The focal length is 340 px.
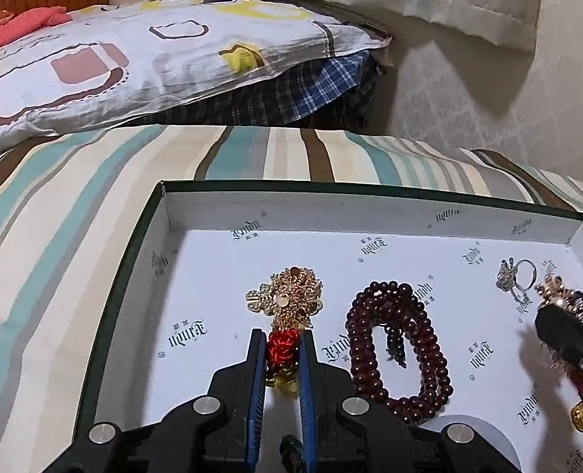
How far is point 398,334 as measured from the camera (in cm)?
15.1

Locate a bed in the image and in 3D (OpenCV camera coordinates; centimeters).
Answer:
(63, 69), at (-37.0, -28.4, 41.5)

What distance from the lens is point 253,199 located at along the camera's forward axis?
0.622 ft

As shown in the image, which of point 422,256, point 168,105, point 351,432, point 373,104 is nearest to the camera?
point 351,432

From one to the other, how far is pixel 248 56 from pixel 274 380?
0.589 m

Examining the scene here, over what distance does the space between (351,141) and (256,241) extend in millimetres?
173

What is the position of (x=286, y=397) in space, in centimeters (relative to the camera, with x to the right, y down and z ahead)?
(-0.2, 6.7, 13.1)

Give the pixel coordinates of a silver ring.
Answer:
(516, 277)

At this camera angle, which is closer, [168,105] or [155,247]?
[155,247]

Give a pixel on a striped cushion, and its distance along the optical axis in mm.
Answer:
[9,288], 152 mm

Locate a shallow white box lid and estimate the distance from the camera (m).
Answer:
[195, 217], 0.195 m

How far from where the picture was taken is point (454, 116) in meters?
0.779

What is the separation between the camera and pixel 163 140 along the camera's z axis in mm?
304

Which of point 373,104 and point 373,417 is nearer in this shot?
point 373,417

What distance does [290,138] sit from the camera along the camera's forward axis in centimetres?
31.4

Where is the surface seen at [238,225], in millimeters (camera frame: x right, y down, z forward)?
(-32, -7, 200)

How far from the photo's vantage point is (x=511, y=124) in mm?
673

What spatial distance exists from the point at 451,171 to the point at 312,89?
20.34 inches

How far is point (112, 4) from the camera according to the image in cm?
170.5

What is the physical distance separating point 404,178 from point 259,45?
19.19 inches

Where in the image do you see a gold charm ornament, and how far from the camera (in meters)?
[291, 296], 0.164 meters

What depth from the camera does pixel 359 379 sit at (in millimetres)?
120

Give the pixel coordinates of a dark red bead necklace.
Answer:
(398, 343)
